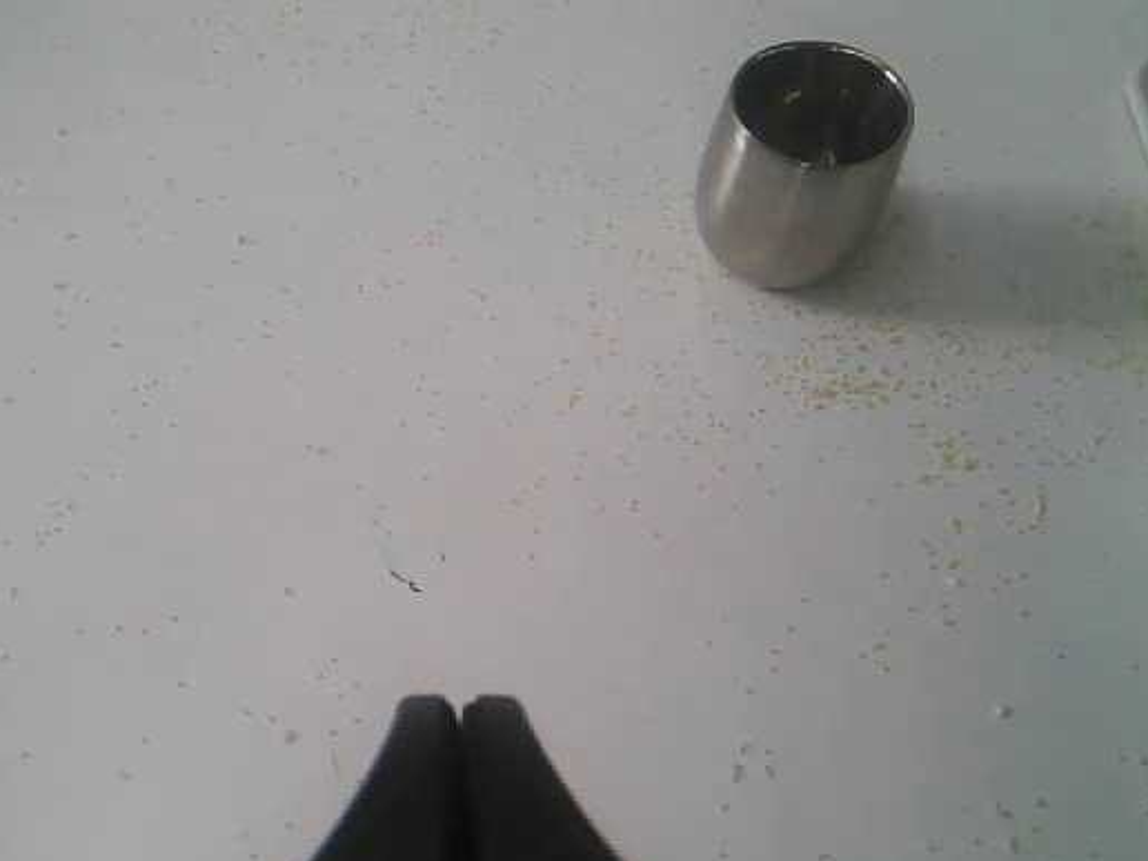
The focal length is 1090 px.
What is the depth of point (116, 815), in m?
0.361
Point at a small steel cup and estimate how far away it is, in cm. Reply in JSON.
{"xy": [788, 105], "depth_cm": 44.0}
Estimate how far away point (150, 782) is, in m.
0.366
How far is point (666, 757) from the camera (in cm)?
36.6
